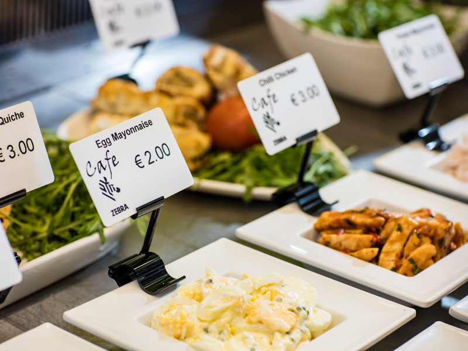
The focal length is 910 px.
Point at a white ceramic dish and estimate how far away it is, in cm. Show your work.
Position in the image: (206, 186)
Edge pixels: (57, 133), (349, 168)
Size in pixels = √((349 - 57)² + (168 - 133)²) = 294 px
Actual size ≈ 31.5 cm
Depth = focal length × actual size / size in pixels = 910 × 31.5 / 294 = 97.5 cm
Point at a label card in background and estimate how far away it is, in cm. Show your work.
Position in the image: (130, 165)
Edge pixels: (86, 186), (177, 144)
Size in pixels = √((177 - 86)² + (186 - 144)²) = 100 px
Actual size ≈ 8.2 cm
Depth = focal length × actual size / size in pixels = 910 × 8.2 / 100 = 74.6 cm
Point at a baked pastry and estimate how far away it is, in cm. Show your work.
Position in the image: (124, 98)
Edge pixels: (96, 96), (160, 101)
Size in pixels = √((160 - 96)² + (101 - 96)²) = 64 px
Actual size ≈ 7.5 cm
Depth = focal length × actual size / size in pixels = 910 × 7.5 / 64 = 106.6 cm
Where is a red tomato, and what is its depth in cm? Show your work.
Position in the image: (231, 125)
Edge pixels: (219, 102), (243, 148)
Size in pixels = √((243 - 219)² + (148 - 102)²) = 52 px
Actual size ≈ 5.6 cm
Depth = focal length × actual size / size in pixels = 910 × 5.6 / 52 = 98.0 cm
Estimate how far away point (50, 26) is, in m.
1.233
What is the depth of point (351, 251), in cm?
79.4
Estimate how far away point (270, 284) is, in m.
0.731
